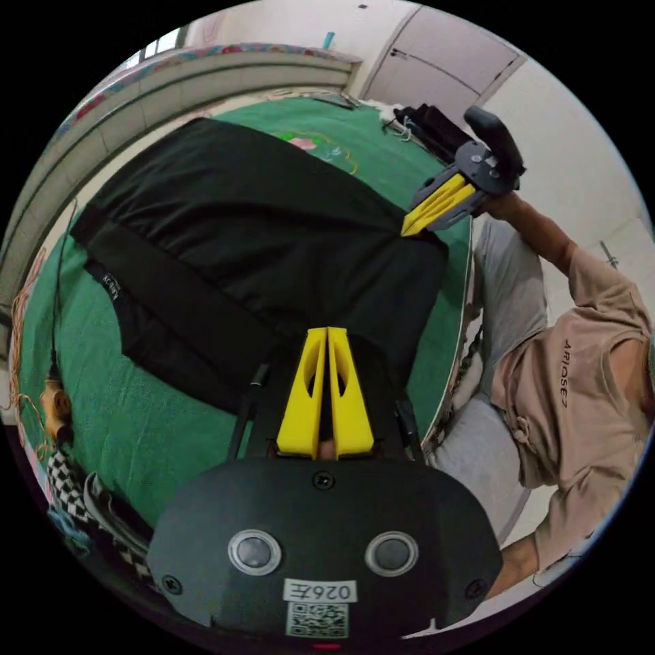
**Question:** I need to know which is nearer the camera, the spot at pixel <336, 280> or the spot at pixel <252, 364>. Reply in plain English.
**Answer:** The nearer to the camera, of the spot at pixel <336, 280> and the spot at pixel <252, 364>, is the spot at pixel <252, 364>.

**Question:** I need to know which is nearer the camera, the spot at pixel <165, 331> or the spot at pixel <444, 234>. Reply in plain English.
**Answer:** The nearer to the camera, of the spot at pixel <165, 331> and the spot at pixel <444, 234>, is the spot at pixel <165, 331>.

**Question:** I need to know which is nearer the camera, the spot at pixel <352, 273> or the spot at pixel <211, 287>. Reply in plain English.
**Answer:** The nearer to the camera, of the spot at pixel <352, 273> and the spot at pixel <211, 287>, is the spot at pixel <211, 287>.

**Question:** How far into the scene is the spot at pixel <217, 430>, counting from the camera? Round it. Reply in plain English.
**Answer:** The spot at pixel <217, 430> lies at roughly 0.17 metres from the camera.

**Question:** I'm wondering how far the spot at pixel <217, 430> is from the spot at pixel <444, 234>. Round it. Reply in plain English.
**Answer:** The distance from the spot at pixel <444, 234> to the spot at pixel <217, 430> is 0.52 metres.

